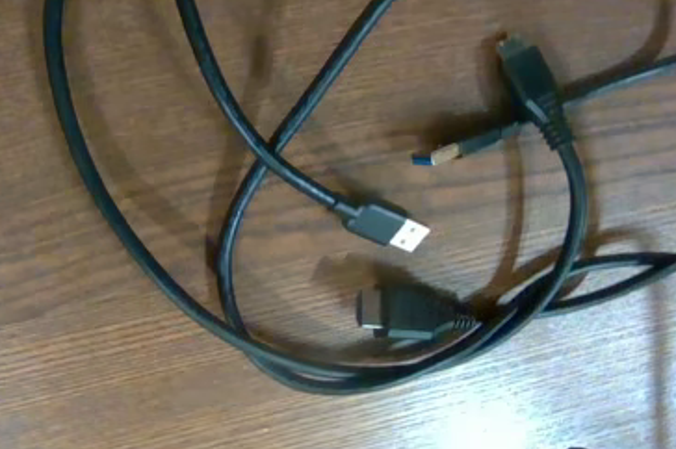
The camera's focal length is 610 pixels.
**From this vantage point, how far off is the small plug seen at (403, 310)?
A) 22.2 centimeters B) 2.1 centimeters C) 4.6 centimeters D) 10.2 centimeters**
A) 22.2 centimeters

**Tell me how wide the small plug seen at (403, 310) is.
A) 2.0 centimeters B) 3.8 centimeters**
A) 2.0 centimeters

